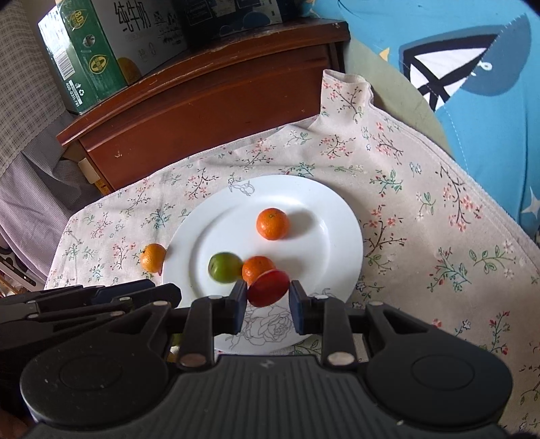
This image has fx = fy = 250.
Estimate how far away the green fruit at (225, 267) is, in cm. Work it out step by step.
Real span ≈ 2.9 cm
Opposite edges: (224, 283), (226, 252)
Apparent span = √((226 − 224)² + (283 − 252)²) = 31 px
Distance = focal length × real span / apparent span = 250 × 2.9 / 31 = 23.4 cm
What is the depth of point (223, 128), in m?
0.37
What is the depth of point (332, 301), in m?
0.10
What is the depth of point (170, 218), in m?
0.33
